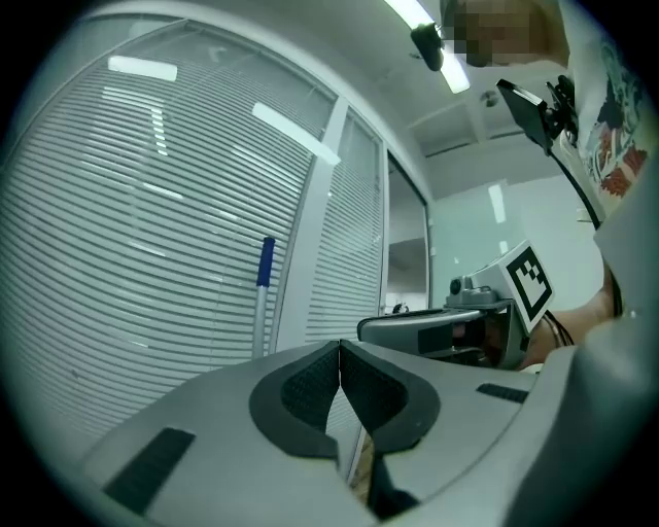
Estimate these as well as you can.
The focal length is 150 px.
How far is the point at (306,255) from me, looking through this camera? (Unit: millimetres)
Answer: It's roughly 489 mm from the lens.
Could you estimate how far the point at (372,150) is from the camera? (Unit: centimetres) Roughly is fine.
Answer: About 90 cm.
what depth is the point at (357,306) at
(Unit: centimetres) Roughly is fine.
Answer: It's about 63 cm away.
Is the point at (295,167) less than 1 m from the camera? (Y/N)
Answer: Y
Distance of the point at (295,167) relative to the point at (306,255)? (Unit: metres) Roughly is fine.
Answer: Around 0.34 m, point to point.
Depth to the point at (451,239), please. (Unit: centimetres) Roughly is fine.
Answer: Estimated at 134 cm.
